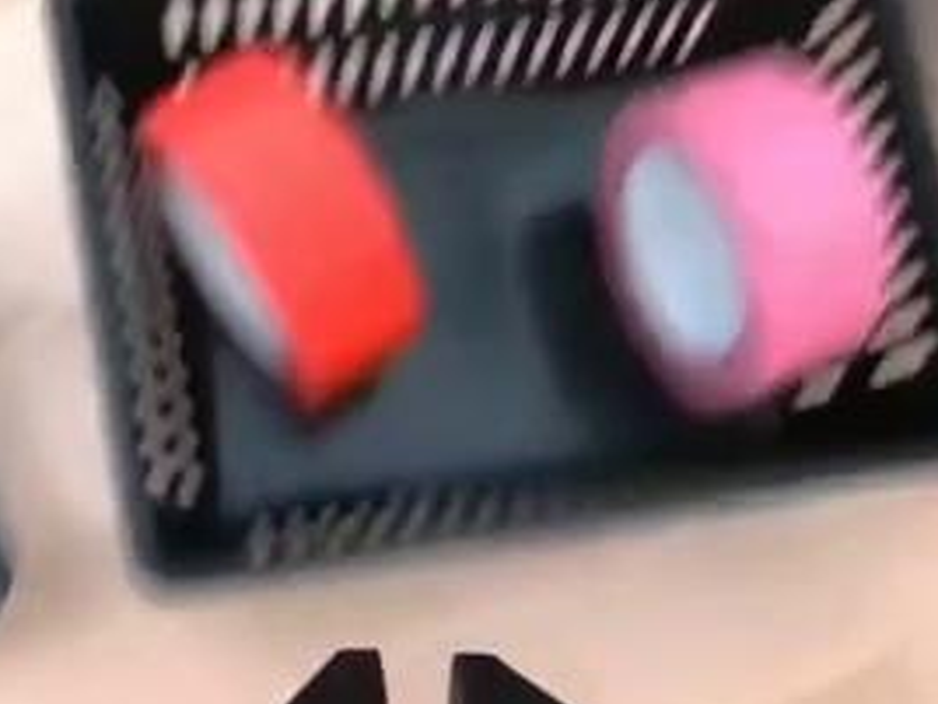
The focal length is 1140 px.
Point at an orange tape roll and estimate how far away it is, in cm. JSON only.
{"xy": [281, 218], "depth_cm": 19.3}
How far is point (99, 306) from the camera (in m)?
0.193
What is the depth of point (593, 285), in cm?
25.4
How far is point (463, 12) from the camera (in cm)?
23.1
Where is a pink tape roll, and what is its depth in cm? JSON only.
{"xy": [740, 187], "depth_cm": 19.3}
